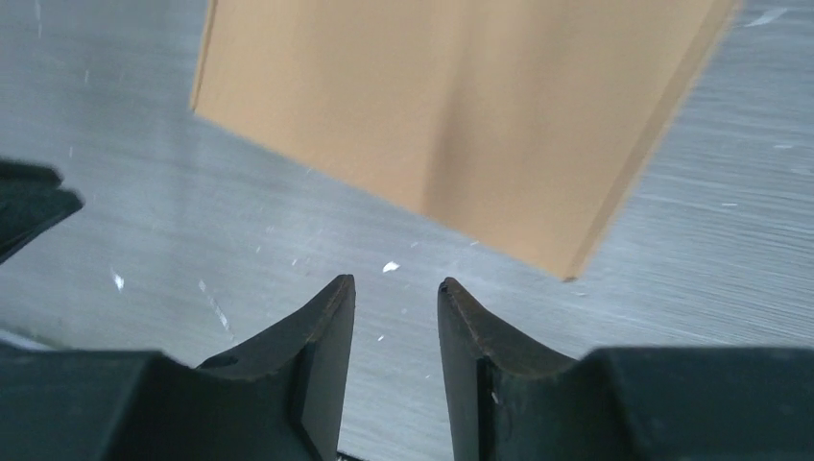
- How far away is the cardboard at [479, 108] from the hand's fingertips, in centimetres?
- ~11.8 centimeters
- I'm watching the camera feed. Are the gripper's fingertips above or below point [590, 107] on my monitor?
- below
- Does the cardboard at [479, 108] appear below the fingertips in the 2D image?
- no
